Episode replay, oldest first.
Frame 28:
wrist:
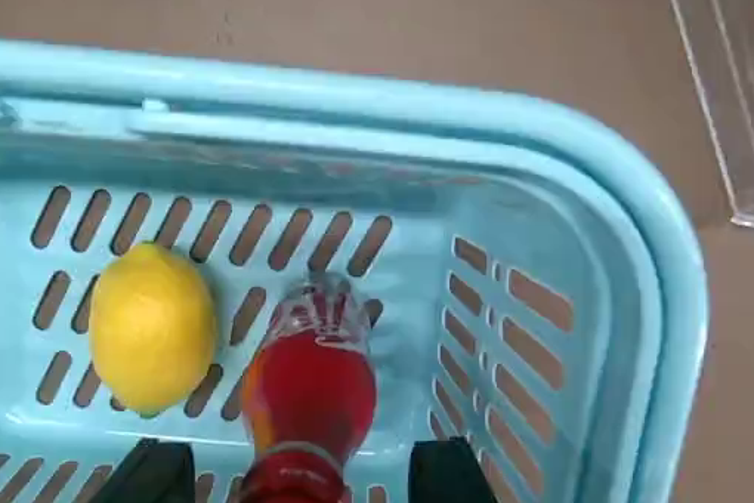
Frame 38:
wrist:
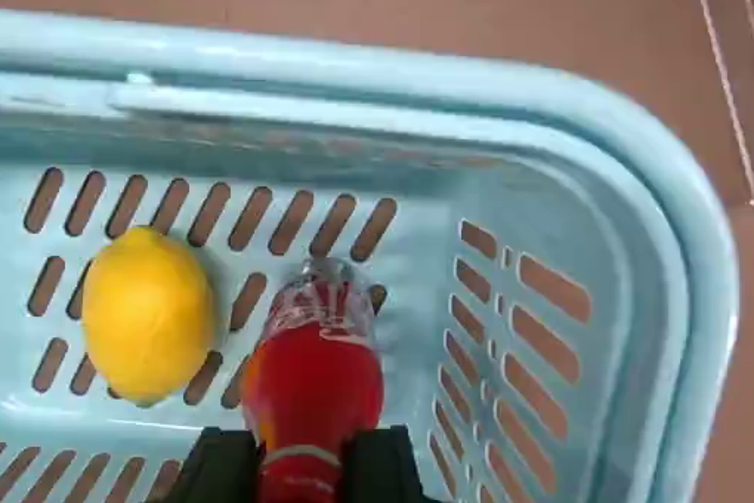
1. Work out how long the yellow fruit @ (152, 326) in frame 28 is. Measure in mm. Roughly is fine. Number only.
85
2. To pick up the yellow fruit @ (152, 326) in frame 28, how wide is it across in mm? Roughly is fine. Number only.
60
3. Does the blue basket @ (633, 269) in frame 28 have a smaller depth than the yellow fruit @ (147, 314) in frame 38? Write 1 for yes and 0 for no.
1
